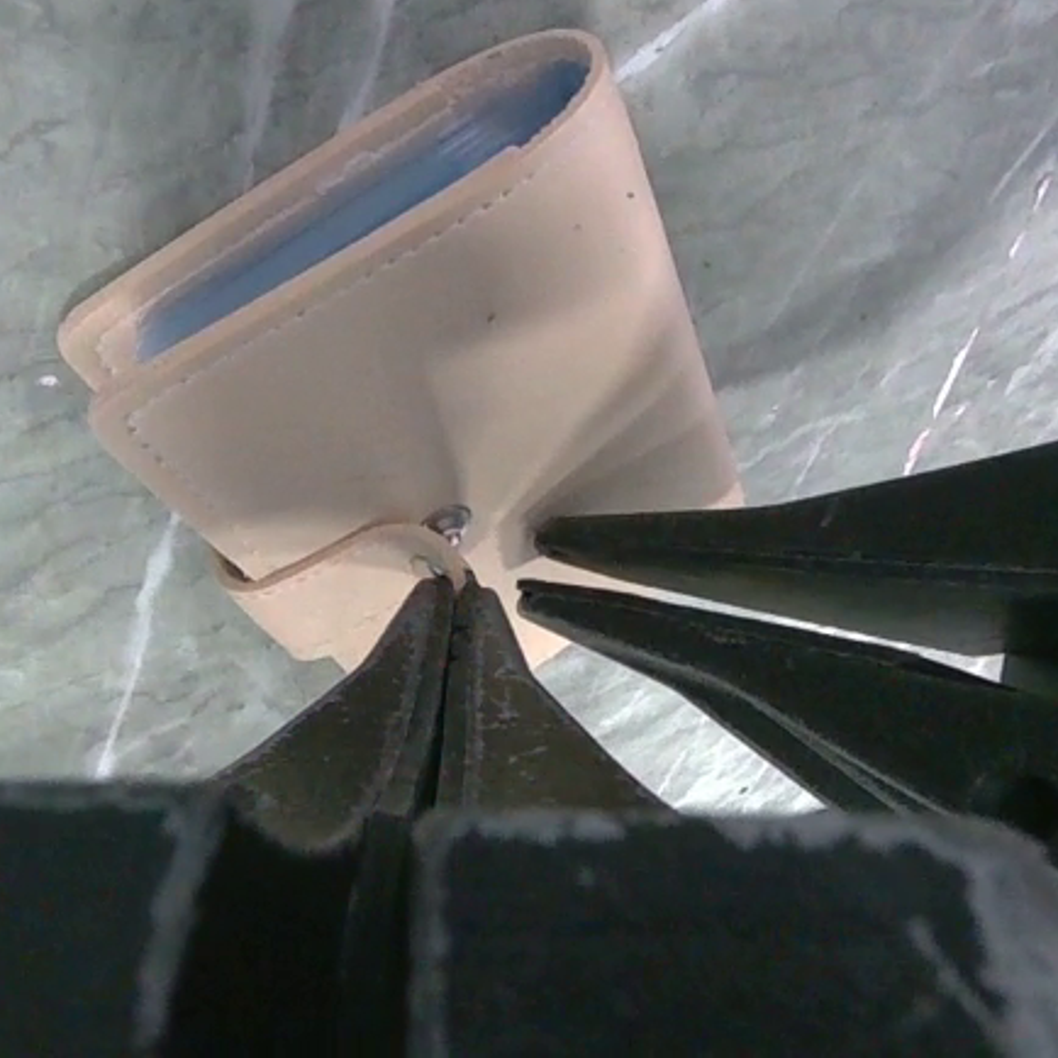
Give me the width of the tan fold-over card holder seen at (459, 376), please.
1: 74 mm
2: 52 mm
1
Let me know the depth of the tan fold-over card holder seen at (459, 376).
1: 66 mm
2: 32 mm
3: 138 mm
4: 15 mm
3
